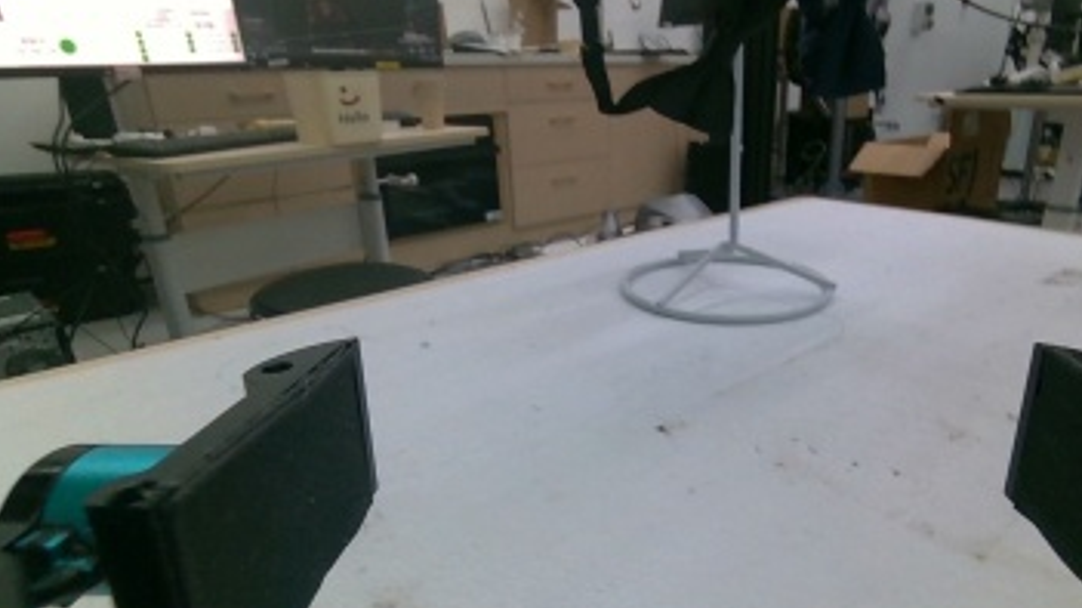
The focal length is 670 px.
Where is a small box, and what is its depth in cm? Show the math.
Pixel: (334, 97)
Edges: (294, 108), (380, 108)
Apparent size = 380 - 294 = 86 px
Real size ~ 17.6 cm
Distance = focal length * real size / apparent size = 670 * 17.6 / 86 = 137.1 cm
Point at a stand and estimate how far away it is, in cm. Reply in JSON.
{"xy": [729, 251], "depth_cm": 50.2}
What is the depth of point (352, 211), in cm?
194.4
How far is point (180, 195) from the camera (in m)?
2.13
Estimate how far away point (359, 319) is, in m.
0.40
